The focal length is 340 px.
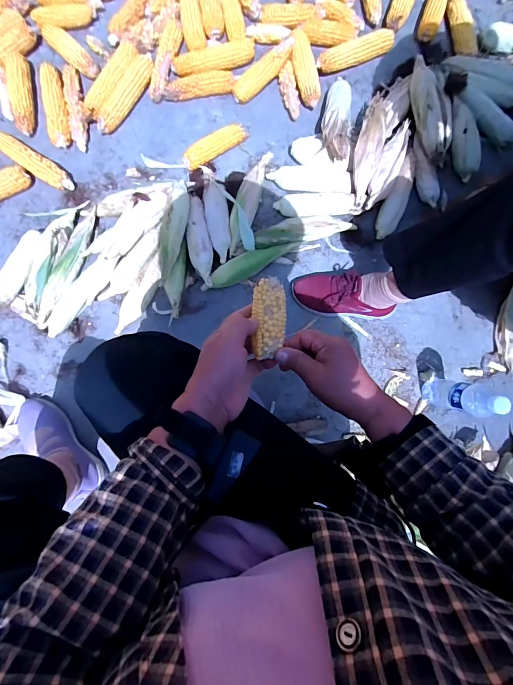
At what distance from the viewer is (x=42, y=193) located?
2.812ft

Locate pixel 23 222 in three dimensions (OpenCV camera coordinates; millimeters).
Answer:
(-570, -294, 840)

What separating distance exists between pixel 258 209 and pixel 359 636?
80.7 cm

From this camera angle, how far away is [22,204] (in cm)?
85.2

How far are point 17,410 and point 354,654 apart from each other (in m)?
0.838

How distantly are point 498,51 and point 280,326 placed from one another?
3.288 ft

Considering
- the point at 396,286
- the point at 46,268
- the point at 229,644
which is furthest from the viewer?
the point at 46,268

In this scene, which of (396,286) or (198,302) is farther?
(198,302)

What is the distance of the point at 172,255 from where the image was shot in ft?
2.412

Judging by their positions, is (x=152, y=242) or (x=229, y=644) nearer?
(x=229, y=644)

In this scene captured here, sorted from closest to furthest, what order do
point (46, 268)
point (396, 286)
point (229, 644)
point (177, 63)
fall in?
point (229, 644), point (396, 286), point (46, 268), point (177, 63)

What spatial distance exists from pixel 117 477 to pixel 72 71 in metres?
1.050

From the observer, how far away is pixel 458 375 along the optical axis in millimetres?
805

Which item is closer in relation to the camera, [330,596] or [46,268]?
[330,596]

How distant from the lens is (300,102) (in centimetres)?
84.9

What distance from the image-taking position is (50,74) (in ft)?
2.816

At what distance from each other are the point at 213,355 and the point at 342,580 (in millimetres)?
219

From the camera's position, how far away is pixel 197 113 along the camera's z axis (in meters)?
0.868

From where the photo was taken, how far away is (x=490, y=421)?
0.789 meters

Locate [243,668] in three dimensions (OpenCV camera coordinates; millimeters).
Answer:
(-8, 187, 198)

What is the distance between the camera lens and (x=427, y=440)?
1.115 ft

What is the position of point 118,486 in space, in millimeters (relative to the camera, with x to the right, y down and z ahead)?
(-116, 120, 288)

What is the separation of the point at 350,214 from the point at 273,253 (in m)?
0.208
